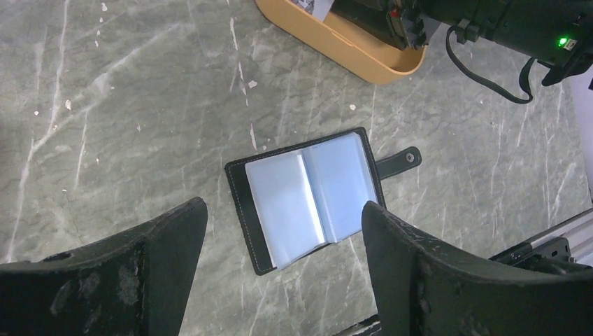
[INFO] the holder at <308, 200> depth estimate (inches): 11
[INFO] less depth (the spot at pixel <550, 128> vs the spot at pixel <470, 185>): spot at pixel <470, 185>
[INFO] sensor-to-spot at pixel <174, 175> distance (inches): 10
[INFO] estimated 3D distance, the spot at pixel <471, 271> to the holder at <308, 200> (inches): 9
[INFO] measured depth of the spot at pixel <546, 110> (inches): 19
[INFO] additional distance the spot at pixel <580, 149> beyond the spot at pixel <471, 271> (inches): 18
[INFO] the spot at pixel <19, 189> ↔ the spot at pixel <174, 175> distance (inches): 4
